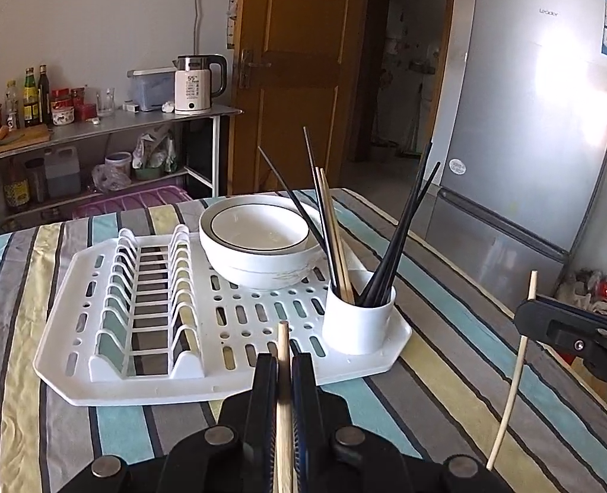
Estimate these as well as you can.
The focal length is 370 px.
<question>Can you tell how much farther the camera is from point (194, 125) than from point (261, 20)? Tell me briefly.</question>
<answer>With point (261, 20) set to zero depth, point (194, 125) sits at 26.2 cm.</answer>
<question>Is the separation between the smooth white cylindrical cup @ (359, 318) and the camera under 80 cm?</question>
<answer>Yes</answer>
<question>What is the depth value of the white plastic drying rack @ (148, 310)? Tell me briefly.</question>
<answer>The distance between the lens and the white plastic drying rack @ (148, 310) is 38.2 cm.</answer>
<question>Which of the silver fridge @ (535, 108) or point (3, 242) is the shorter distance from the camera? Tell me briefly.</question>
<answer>Of the silver fridge @ (535, 108) and point (3, 242), the lower depth value goes to point (3, 242).</answer>
